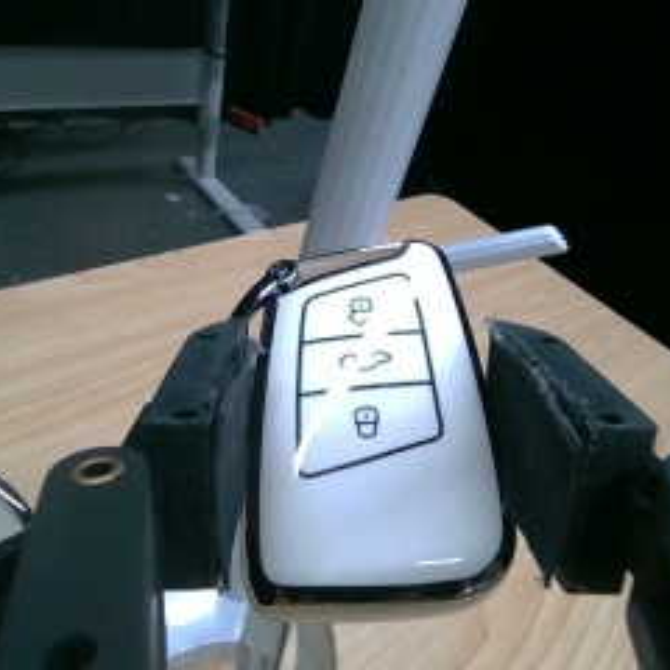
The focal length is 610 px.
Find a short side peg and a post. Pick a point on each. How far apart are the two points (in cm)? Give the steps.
Short side peg: at (515, 244), depth ≈ 14.7 cm
Post: at (389, 113), depth ≈ 12.9 cm
Difference across the image ≈ 4.1 cm
Depth difference = 14.7 − 12.9 = 1.8 cm
Distance = √(difference across the image² + depth difference²) = √(4.1² + 1.8²) = 4.5 cm
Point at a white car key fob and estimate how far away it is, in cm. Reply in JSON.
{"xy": [367, 462], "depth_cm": 9.0}
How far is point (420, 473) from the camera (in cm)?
8.9
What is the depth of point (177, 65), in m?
1.59
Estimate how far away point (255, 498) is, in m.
0.09
